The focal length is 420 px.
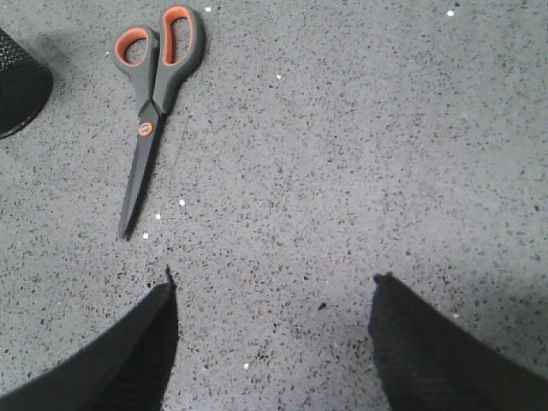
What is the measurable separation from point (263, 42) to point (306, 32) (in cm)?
3.3

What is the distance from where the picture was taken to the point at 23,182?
0.32 m

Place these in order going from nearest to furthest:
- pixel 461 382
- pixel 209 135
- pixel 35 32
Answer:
1. pixel 461 382
2. pixel 209 135
3. pixel 35 32

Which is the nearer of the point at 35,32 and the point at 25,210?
the point at 25,210

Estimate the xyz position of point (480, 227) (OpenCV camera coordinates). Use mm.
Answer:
(104, 16, 216)

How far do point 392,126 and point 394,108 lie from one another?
0.01 metres

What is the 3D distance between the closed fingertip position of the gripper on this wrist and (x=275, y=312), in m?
0.11

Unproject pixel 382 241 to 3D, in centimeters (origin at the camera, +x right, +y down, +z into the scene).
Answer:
(5.7, 2.4, 22.6)

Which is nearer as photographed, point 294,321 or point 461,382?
point 461,382

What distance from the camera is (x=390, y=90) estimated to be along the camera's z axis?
26.7 cm

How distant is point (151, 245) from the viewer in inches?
10.43

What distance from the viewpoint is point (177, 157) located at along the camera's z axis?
0.952 feet

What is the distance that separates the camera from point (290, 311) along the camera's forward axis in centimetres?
22.4

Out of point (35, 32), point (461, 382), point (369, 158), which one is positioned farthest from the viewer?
point (35, 32)

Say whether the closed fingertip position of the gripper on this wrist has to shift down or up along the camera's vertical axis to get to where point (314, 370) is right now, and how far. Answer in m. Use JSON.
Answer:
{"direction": "down", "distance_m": 0.054}

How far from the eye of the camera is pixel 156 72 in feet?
1.07

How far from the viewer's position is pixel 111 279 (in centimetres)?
26.2

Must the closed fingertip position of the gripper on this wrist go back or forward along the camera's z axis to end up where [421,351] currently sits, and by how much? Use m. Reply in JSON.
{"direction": "back", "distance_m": 0.035}

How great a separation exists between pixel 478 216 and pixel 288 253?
4.03 inches

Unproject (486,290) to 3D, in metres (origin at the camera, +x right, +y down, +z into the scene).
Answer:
(0.101, 0.045, 0.203)

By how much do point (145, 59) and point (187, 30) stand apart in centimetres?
4.5

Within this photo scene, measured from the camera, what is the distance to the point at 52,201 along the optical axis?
30.4cm

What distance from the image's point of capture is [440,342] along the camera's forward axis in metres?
0.08

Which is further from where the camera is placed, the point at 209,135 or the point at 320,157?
the point at 209,135

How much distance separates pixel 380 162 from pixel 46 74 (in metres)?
0.29

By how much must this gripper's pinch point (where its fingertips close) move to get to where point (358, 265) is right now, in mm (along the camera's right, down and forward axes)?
(43, 5, 107)

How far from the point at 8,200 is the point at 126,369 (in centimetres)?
29.7
